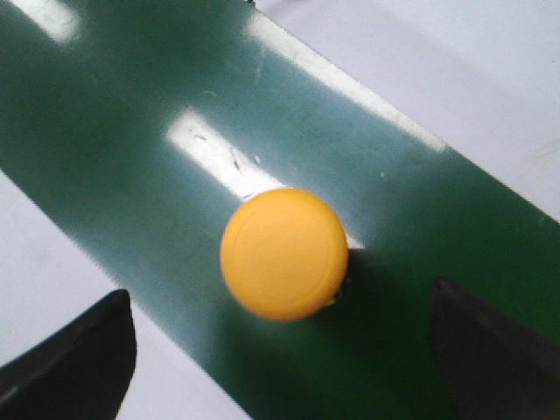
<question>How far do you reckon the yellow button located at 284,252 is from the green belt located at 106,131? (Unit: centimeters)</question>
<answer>Around 14.2 cm, point to point.</answer>
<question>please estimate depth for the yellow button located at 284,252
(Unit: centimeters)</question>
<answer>I'd estimate 12.3 cm.</answer>
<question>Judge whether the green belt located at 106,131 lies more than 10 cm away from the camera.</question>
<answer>Yes.</answer>
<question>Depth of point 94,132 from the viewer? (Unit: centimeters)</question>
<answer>Looks like 22.3 cm.</answer>
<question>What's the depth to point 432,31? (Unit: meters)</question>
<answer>0.284 m from the camera.</answer>
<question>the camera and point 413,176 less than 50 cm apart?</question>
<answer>Yes.</answer>
